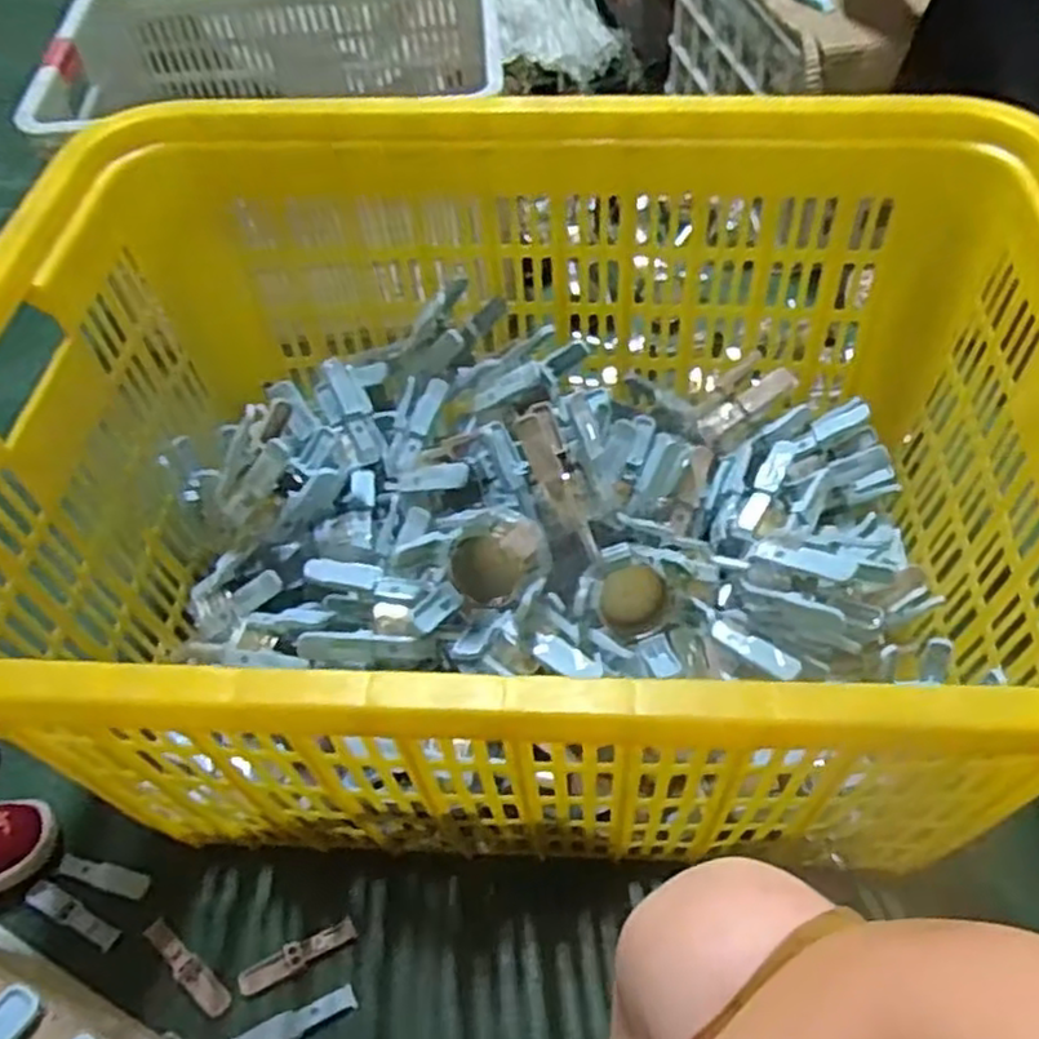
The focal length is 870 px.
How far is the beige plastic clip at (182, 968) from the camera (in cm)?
72.5
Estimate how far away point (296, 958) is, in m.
0.725
